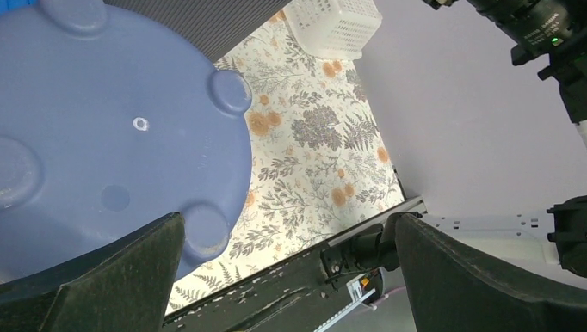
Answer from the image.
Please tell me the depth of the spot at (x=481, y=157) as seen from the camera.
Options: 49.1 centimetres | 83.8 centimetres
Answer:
83.8 centimetres
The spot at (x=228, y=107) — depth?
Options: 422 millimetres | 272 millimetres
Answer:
272 millimetres
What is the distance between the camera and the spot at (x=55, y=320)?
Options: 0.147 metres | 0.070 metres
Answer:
0.070 metres
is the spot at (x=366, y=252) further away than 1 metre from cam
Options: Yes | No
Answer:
No
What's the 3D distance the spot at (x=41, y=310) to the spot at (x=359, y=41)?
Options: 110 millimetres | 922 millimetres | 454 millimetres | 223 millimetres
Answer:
922 millimetres
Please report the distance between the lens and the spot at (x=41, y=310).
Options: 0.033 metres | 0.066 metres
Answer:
0.066 metres
